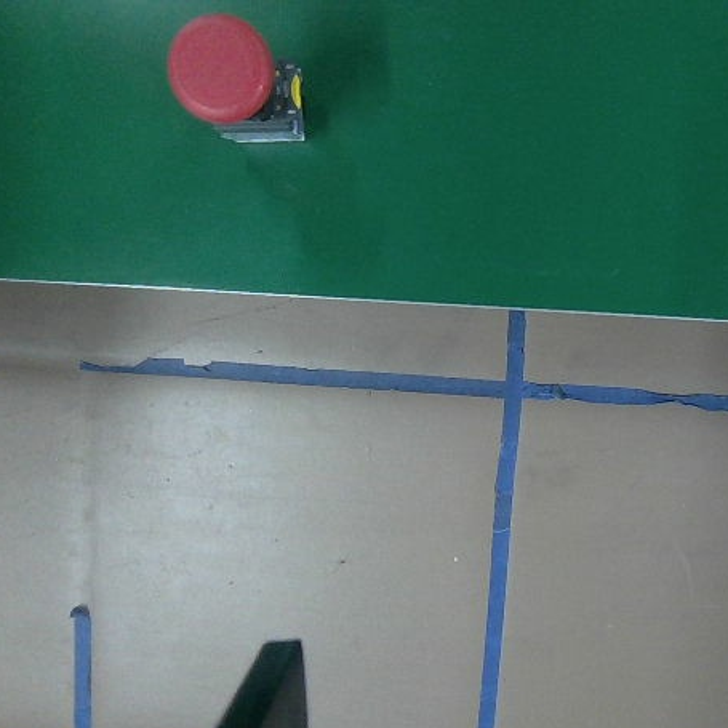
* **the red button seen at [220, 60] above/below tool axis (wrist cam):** 7 inches up
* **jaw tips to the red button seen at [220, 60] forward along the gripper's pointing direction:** 6 inches
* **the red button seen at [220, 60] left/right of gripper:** Left
